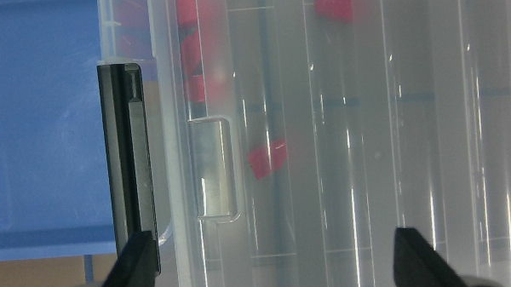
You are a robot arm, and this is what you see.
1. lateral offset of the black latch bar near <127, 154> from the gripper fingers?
0.098m to the left to line up with the black latch bar near <127, 154>.
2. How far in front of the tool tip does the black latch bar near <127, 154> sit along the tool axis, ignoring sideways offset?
0.138m from the fingertips.
